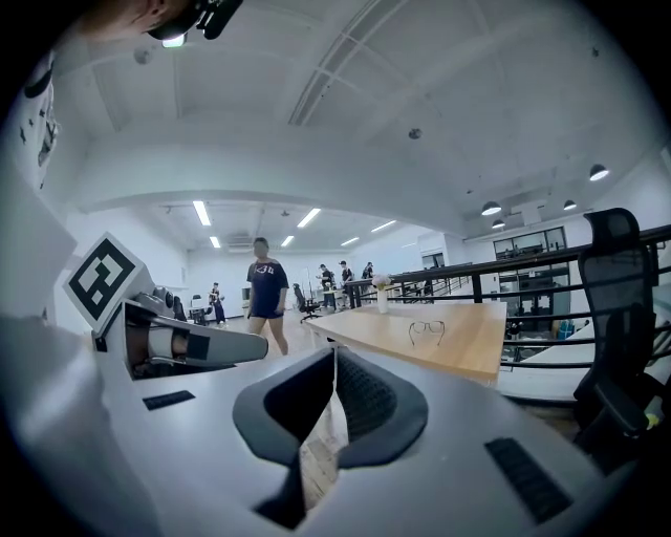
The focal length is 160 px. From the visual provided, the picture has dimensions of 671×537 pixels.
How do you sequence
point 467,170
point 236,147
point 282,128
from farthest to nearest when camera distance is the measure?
point 467,170 > point 282,128 > point 236,147

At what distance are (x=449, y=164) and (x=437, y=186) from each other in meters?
0.787

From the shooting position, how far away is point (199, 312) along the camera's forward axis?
408.7cm

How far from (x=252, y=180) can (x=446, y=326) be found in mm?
2186

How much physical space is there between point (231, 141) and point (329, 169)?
4.603 ft

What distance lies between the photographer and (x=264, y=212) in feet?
13.440

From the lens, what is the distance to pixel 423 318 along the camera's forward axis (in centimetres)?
81.4

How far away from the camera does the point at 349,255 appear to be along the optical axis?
5.677 m

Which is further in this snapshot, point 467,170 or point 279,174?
point 467,170

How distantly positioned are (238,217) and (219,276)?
8.289 ft

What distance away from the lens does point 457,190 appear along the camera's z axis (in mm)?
3446

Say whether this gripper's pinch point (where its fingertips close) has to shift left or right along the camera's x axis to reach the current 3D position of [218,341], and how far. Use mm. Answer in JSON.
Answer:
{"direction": "left", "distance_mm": 88}

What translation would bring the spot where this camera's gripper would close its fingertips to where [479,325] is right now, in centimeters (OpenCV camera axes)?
(62.2, 19.1, 41.2)

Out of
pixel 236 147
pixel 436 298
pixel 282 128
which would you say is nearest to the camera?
pixel 436 298

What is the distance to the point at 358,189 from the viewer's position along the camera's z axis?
2376 mm

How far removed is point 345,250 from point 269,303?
4256mm

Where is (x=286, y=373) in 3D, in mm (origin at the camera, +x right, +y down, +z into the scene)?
(-25, 53, 69)

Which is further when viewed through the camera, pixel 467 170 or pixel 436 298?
pixel 467 170

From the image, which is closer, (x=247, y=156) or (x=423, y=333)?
(x=423, y=333)

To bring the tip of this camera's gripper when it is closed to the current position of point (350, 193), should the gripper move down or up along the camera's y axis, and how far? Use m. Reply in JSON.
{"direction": "up", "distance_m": 1.214}

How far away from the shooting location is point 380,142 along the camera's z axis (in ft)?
7.613

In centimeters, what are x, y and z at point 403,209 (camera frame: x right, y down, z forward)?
(135.3, -120.9, 295.3)

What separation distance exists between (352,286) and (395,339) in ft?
4.823

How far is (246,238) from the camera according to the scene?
5456 millimetres

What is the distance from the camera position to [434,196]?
11.762 ft

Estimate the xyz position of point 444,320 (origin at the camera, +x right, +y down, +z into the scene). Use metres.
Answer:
(0.557, 0.266, 0.705)

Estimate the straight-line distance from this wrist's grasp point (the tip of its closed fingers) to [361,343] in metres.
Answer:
0.629
